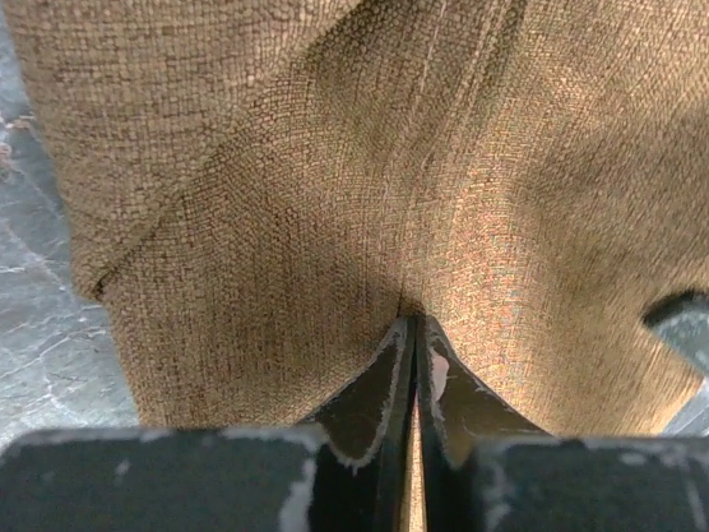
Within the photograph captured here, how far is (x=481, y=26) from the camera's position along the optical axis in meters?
0.099

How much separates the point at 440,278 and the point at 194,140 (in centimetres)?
6.8

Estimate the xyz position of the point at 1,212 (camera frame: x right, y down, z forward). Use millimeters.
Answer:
(-57, -9, 97)

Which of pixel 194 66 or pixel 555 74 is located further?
pixel 555 74

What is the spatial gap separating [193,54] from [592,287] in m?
0.105

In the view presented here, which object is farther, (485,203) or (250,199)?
(485,203)

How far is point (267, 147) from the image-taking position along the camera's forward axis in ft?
0.334

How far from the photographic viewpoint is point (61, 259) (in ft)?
0.343

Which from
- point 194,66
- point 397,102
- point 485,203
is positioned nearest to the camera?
point 194,66

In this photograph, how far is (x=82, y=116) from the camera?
8.7 cm

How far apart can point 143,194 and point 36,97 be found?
0.020 metres

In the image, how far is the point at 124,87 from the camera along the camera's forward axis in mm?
86

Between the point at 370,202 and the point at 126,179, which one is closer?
the point at 126,179

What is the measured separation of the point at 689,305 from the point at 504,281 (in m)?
0.044

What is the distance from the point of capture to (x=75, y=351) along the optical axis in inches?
4.48

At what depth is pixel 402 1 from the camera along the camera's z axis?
9.6 centimetres

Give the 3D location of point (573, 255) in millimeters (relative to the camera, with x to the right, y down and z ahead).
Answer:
(55, -3, 134)

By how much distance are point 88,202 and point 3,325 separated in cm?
3.0

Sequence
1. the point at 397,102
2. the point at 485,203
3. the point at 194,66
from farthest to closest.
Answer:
the point at 485,203 > the point at 397,102 > the point at 194,66

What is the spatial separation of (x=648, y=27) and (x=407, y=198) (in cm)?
5.8

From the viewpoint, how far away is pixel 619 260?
0.415 ft

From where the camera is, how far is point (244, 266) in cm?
11.2

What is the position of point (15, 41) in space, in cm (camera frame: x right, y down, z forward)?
(-4.7, -3.2, 8.3)
